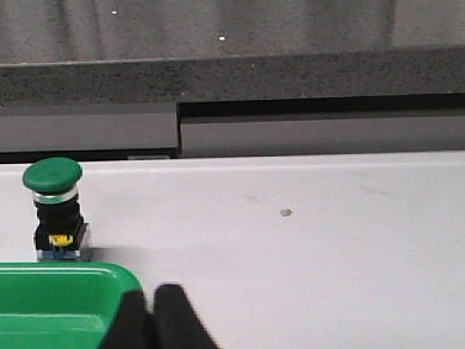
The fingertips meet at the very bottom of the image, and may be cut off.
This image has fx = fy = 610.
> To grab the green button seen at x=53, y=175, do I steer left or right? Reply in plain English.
I'd say left.
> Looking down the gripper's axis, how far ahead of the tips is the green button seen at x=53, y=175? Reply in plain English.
About 0.259 meters.
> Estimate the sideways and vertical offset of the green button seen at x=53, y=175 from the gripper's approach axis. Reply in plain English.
Move 0.064 meters left and 0.068 meters down.
